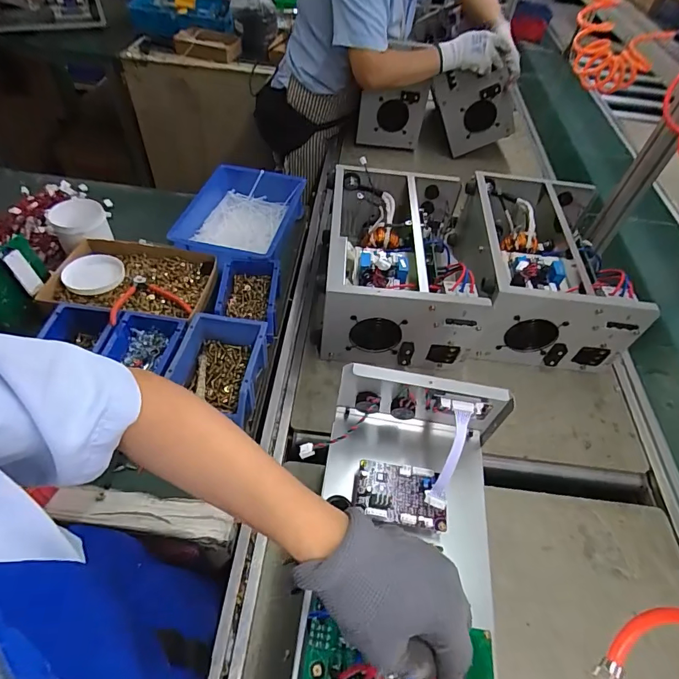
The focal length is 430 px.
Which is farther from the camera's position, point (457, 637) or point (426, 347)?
point (426, 347)

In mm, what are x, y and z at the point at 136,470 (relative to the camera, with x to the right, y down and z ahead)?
(-287, 186, 602)

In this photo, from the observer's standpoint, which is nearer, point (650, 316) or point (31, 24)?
point (650, 316)

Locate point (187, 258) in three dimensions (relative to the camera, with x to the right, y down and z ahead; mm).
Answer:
(-292, -155, 817)

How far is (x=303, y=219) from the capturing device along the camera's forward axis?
981 mm

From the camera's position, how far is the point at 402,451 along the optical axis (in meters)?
0.548

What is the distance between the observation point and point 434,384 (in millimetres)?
436

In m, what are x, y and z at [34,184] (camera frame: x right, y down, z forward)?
(-0.729, -0.371, 1.018)

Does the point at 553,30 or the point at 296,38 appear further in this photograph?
the point at 553,30

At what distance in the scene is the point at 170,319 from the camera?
70.4 cm

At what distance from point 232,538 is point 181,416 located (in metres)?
0.327

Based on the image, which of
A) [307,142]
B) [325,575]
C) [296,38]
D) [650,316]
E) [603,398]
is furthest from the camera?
[307,142]

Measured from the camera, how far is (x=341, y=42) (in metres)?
1.051

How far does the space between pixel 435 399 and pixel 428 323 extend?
0.267m

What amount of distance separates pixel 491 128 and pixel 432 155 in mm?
174

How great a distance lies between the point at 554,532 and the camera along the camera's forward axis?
0.633 meters

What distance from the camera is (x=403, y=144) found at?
1.246 metres

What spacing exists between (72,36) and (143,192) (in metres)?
1.175

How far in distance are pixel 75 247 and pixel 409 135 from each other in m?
0.916

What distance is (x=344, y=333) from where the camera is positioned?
2.360 ft

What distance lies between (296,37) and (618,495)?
1.297 meters

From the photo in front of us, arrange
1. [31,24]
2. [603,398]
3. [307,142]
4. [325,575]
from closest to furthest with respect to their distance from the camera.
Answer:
[325,575] < [603,398] < [307,142] < [31,24]

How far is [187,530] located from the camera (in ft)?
1.843
